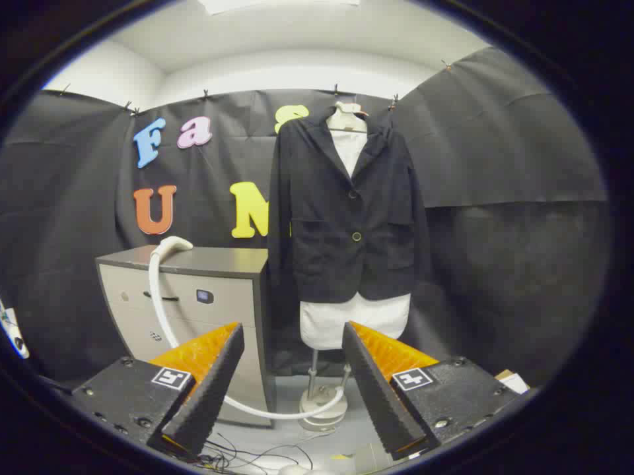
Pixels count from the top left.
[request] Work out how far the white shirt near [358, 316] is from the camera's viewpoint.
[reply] Roughly 54.5 centimetres
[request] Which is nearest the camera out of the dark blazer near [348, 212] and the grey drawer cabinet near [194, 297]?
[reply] The grey drawer cabinet
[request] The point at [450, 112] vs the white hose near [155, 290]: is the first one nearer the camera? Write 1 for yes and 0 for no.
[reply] 0
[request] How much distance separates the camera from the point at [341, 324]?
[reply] Roughly 53.8 centimetres
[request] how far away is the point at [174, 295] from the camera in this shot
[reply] Roughly 40.9 centimetres
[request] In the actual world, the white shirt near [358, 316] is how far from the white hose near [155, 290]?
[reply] Roughly 51.6 centimetres
